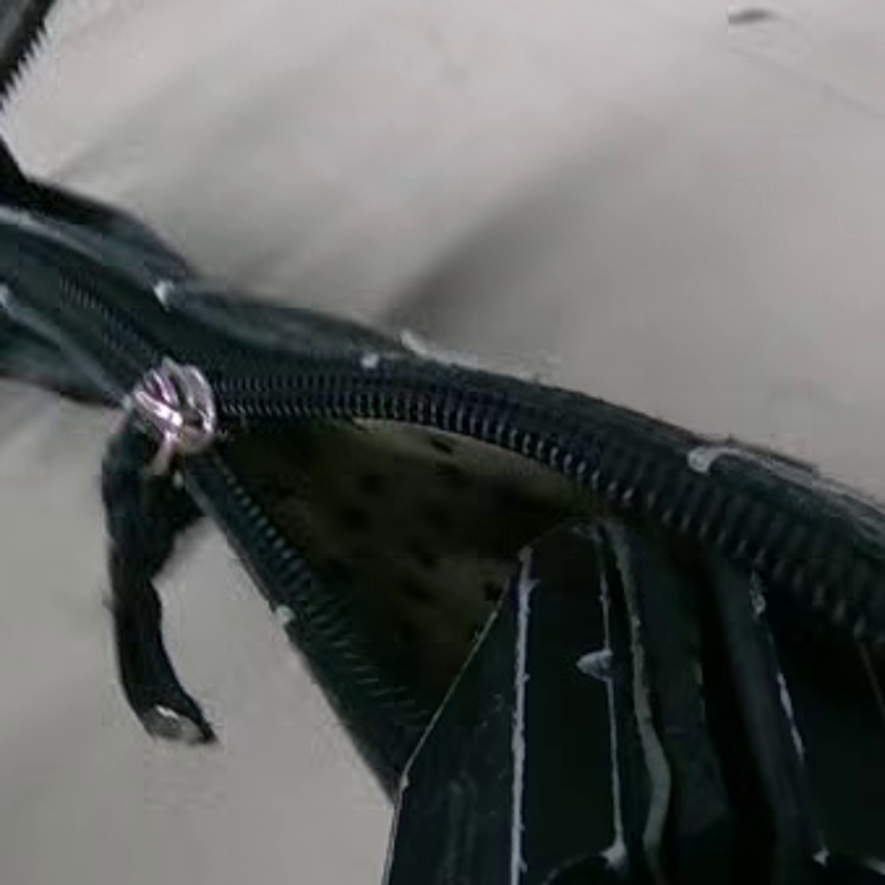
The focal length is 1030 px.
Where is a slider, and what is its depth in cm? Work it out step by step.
Pixel: (176, 413)
Edges: (151, 371), (193, 455)
Size in the image = √((193 − 151)² + (455 − 371)²) = 94 px
Real size ≈ 1.0 cm
Distance = focal length × real size / size in the image = 1030 × 1.0 / 94 = 11.0 cm
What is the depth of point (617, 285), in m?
0.268
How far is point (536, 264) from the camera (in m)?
0.278
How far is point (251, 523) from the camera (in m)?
0.108
